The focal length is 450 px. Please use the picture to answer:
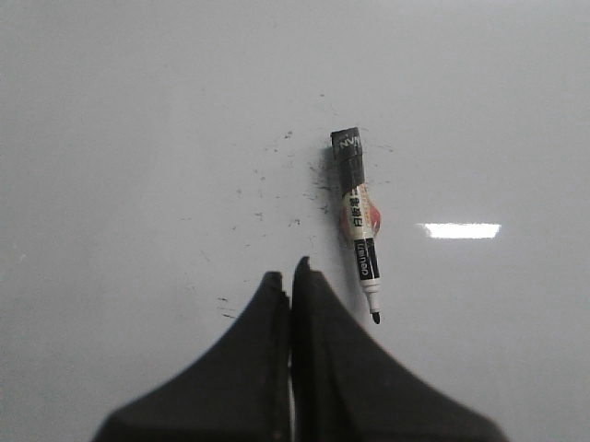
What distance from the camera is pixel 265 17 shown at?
1.257ft

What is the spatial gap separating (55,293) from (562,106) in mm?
429

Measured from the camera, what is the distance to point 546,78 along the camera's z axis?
361mm

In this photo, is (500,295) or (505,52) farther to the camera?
(505,52)

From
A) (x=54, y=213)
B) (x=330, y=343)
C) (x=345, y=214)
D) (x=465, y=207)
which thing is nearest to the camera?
(x=330, y=343)

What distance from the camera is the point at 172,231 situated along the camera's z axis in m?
0.366

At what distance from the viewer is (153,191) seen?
1.223 feet

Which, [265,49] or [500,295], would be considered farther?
[265,49]

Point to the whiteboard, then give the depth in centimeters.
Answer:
(129, 129), 38.2 centimeters

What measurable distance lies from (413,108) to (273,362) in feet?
1.058

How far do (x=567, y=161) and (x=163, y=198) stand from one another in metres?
0.319

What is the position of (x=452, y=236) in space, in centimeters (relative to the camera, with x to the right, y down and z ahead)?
(12.0, 2.7, 34.8)

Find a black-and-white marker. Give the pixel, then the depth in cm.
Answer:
(356,214), 31.3 cm

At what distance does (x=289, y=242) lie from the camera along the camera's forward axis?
35.7 cm

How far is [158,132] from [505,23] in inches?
11.76

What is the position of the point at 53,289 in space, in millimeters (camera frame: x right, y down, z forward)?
(-196, 72, 368)

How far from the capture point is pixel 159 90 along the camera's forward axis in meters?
0.384

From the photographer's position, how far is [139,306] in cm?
35.9

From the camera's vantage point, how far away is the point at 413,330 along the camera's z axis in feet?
1.113
